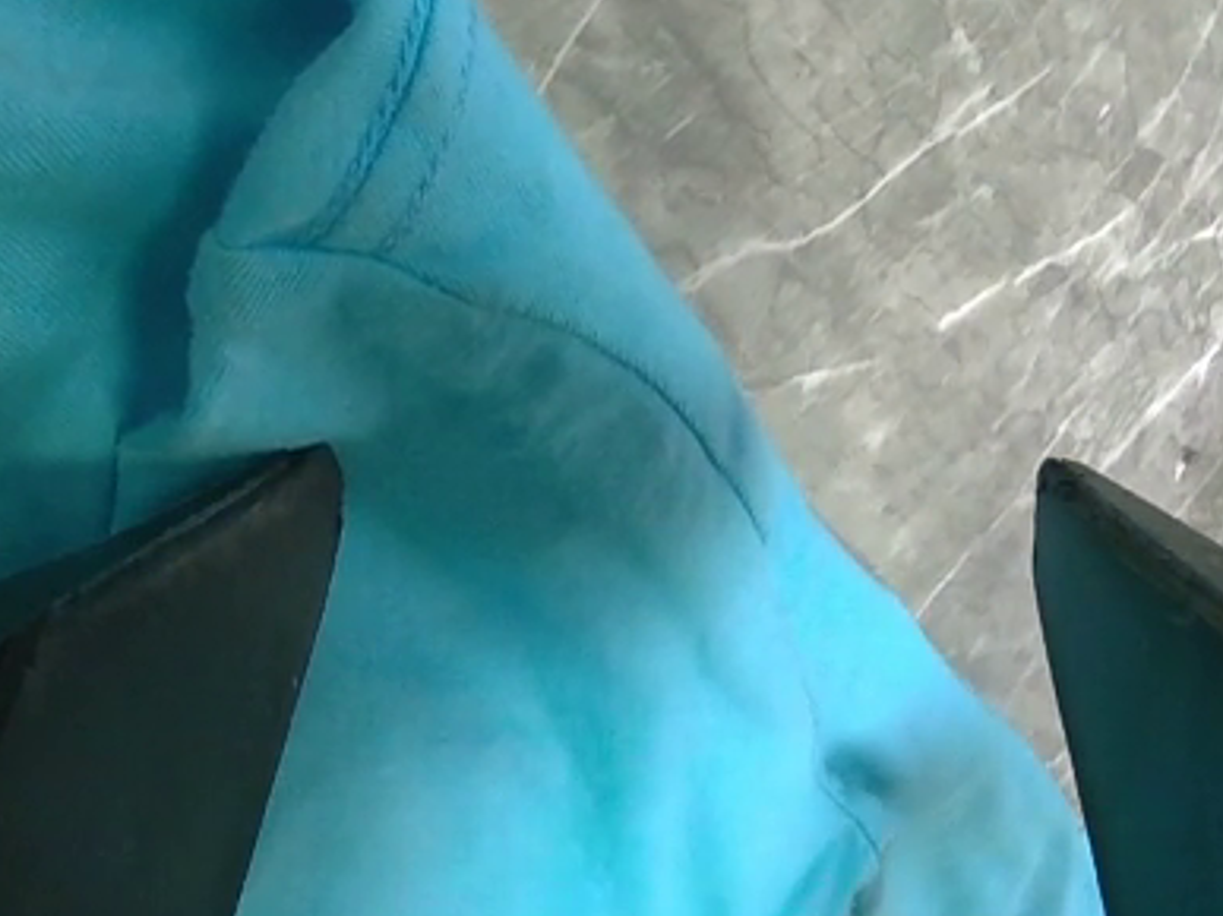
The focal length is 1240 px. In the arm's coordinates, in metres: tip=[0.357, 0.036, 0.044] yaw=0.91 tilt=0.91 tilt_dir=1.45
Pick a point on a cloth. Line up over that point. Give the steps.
Cloth: at (165, 175)
Where the gripper would land: (555, 415)
Offset right in the image: about -0.041 m
Offset up in the image: about 0.041 m
Image right, in the arm's axes = (cos(yaw), sin(yaw)) = (cos(0.91), sin(0.91)) = (0.614, 0.790)
Image up, in the arm's axes = (-sin(yaw), cos(yaw)) = (-0.790, 0.614)
Move = offset right * image right + offset up * image up = -0.041 * (0.614, 0.790) + 0.041 * (-0.790, 0.614) = (-0.058, -0.007) m
New position = tip + move = (0.357, 0.036) + (-0.058, -0.007) = (0.299, 0.029) m
Length of the move = sqrt((-0.058)^2 + (-0.007)^2) = 0.058 m
Lined up to begin with (within 0.02 m)? 0.058 >= 0.02, so no
